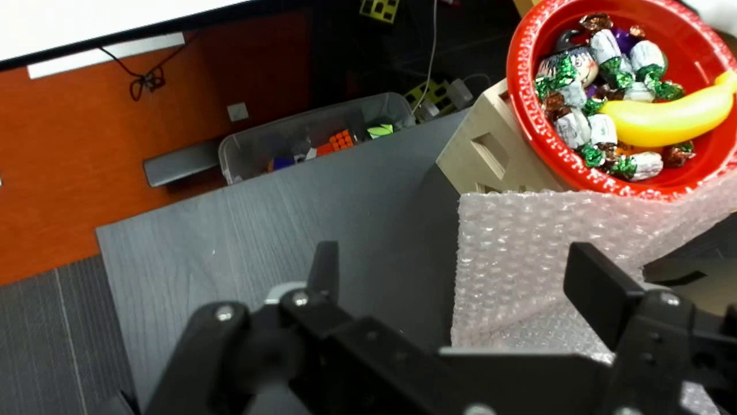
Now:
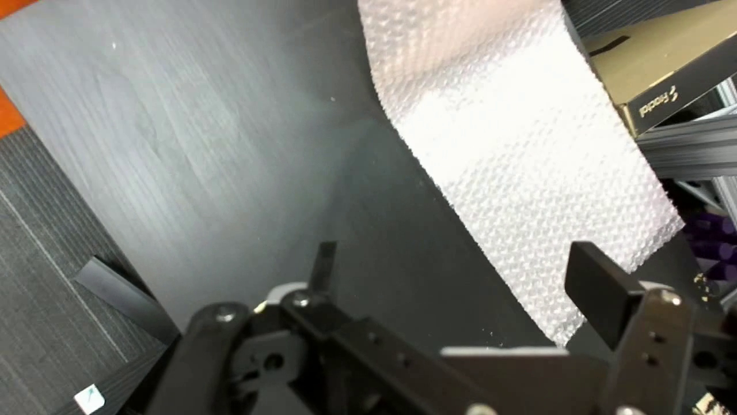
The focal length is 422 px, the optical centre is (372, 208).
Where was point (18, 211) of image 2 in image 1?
[70, 329]
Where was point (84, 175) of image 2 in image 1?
[146, 371]
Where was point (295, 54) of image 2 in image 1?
[372, 282]
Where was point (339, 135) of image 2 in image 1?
hidden
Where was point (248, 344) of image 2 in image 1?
on the gripper
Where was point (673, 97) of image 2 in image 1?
out of view
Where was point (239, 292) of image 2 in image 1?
out of view
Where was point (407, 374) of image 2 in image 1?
on the gripper
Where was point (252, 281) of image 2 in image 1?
out of view
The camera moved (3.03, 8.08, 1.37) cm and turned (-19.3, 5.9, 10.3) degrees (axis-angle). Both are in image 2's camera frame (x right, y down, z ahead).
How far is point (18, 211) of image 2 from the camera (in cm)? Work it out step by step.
Same point in image 1: (70, 329)
Lens distortion: small
With the camera's turn undone = (70, 329) rotated by (19.3, -5.9, -10.3) degrees = (36, 244)
Shift in y = 244 - 211 = 33 px
Pixels from centre = 244 - 208 = 36 px
Depth = (focal length × move down - pixels from centre × move ahead) / shift = (422 × 8.08 - 36 × 1.37) / 33 = (3409.76 - 49.32) / 33 = 3360.44 / 33 = 101.8 cm
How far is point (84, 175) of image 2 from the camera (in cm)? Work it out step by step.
Same point in image 1: (146, 371)
Lens distortion: small
With the camera's turn undone = (146, 371) rotated by (19.3, -5.9, -10.3) degrees = (129, 266)
Shift in y = 266 - 175 = 91 px
Pixels from centre = 266 - 208 = 58 px
Depth = (focal length × move down - pixels from centre × move ahead) / shift = (422 × 8.08 - 58 × 1.37) / 91 = (3409.76 - 79.46) / 91 = 3330.3 / 91 = 36.6 cm
